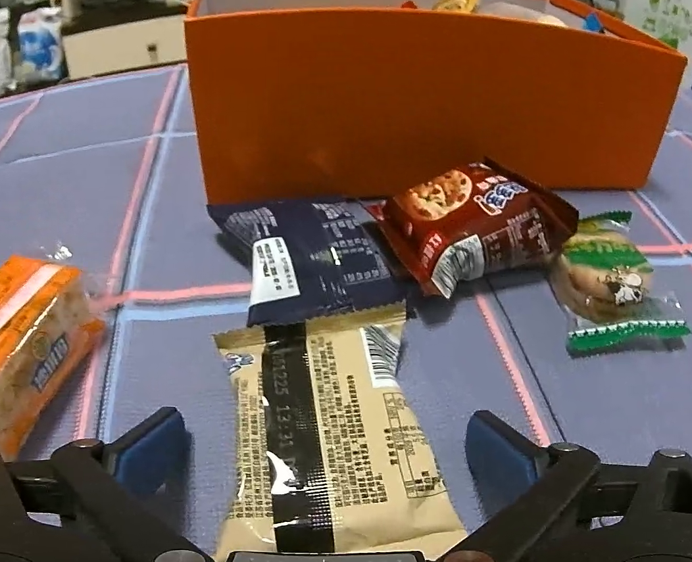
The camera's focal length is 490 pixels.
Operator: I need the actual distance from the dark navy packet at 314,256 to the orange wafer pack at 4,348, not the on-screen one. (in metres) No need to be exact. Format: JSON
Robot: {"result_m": 0.12}
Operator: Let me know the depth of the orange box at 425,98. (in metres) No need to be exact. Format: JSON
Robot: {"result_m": 0.22}
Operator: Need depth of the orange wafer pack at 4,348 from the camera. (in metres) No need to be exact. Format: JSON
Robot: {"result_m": 0.13}
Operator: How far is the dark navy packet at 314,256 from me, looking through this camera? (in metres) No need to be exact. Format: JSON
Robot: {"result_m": 0.19}
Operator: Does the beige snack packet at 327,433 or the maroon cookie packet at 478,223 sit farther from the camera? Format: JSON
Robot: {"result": "maroon cookie packet"}
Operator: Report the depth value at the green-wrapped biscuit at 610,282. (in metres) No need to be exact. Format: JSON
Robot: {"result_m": 0.19}
